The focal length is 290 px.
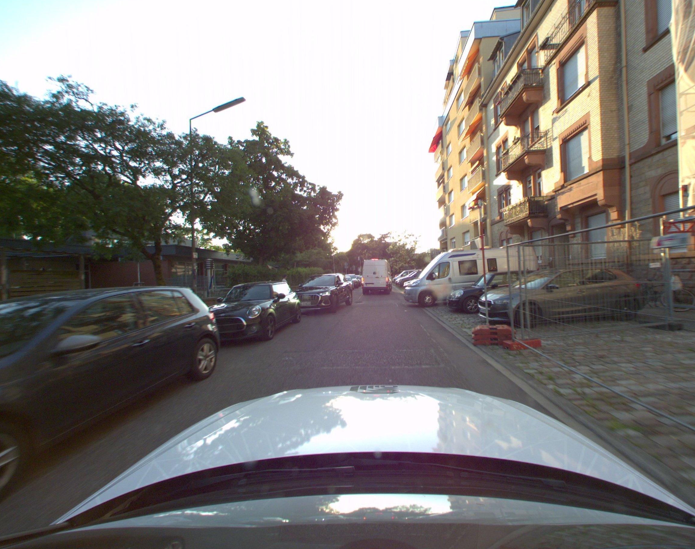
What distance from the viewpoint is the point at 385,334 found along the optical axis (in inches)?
275

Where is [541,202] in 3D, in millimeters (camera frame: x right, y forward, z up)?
(10138, 14477, 3675)

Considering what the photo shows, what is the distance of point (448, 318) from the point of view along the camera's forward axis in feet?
29.7

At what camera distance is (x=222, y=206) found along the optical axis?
490 inches

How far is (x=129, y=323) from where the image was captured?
11.7ft

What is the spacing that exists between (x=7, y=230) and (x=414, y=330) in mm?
12543

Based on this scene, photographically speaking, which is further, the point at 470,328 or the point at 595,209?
the point at 595,209

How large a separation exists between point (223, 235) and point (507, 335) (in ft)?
67.9

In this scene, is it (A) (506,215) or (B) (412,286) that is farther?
(A) (506,215)

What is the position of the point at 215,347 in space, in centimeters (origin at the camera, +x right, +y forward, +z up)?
(-215, 500, -119)

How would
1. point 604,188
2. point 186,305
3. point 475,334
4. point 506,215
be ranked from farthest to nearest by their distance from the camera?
point 506,215 → point 604,188 → point 475,334 → point 186,305

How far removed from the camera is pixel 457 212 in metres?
30.7

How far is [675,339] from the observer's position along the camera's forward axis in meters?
4.91

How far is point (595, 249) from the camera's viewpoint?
11.5 meters

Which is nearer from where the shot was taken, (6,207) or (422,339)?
(422,339)

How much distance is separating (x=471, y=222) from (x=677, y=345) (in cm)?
2235

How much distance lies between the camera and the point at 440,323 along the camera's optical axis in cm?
835

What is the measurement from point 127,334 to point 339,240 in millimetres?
75881

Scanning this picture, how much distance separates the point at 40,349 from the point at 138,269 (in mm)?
22819

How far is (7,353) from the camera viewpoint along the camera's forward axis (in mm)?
2498

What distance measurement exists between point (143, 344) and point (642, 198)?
1384cm

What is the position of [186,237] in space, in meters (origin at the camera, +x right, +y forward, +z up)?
(-5.50, 10.54, 1.24)

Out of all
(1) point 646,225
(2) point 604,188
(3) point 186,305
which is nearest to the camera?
(3) point 186,305
